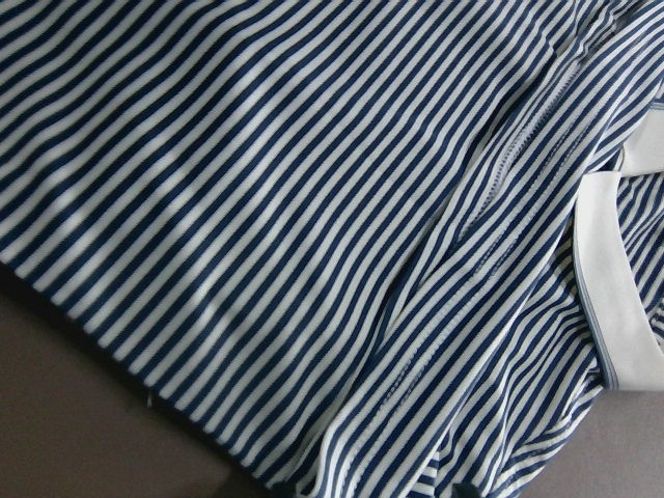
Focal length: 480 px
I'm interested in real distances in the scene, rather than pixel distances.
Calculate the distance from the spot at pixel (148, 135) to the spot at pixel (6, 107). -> 4.3cm
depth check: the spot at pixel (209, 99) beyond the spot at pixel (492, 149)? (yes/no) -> no
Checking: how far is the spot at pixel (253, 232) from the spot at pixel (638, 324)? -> 19.4cm
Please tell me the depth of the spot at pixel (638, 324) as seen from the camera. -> 23.6cm
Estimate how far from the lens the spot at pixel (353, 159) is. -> 19.7cm
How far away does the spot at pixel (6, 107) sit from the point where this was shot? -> 15.4cm
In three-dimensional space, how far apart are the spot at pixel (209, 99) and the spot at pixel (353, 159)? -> 6.1cm
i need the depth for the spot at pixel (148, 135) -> 16.7cm
